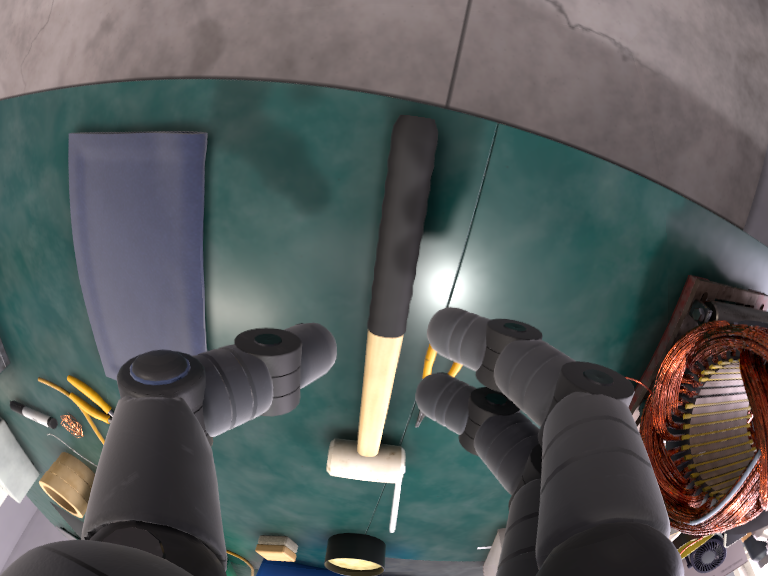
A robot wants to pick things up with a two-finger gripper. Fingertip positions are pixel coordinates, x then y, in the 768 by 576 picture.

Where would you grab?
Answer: [[352, 330], [420, 334]]

